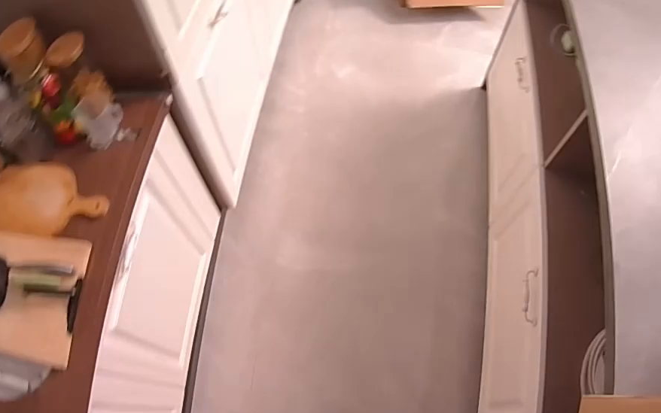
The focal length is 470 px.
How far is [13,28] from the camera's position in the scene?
69.3cm

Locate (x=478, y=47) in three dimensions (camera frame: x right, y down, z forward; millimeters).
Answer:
(677, -757, 2010)

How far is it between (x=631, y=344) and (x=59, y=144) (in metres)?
1.18

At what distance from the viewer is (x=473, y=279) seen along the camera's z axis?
1.63m

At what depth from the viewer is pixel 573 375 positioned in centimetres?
88.1

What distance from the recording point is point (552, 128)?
47.14 inches

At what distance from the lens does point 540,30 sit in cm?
133.6

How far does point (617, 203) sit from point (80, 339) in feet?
3.37

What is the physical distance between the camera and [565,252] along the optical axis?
1017 mm

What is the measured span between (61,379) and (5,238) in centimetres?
33.2

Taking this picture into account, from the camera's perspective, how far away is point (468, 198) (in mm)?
1775

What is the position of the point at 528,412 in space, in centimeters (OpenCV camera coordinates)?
(46.2, 47.6, 93.6)

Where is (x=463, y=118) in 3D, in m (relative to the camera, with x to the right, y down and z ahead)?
(0.556, -0.379, 1.886)

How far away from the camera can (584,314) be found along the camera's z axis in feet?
3.12

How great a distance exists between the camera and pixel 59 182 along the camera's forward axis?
2.765 ft

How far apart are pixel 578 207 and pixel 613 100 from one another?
1.058 ft
